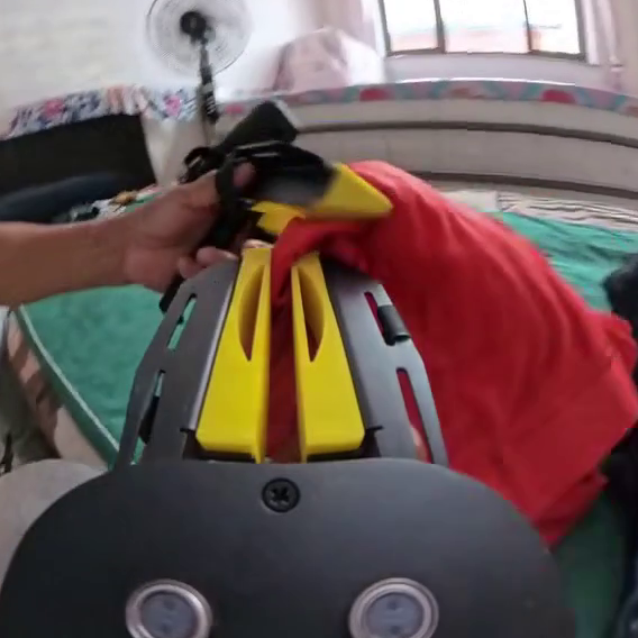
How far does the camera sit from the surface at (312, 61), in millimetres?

around 2829 millimetres

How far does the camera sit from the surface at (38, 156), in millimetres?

around 1191 millimetres

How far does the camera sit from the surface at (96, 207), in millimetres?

around 1108 millimetres

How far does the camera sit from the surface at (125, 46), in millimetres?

around 1431 millimetres

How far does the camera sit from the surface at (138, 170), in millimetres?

around 1803 millimetres

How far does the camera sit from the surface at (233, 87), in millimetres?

around 2605 millimetres

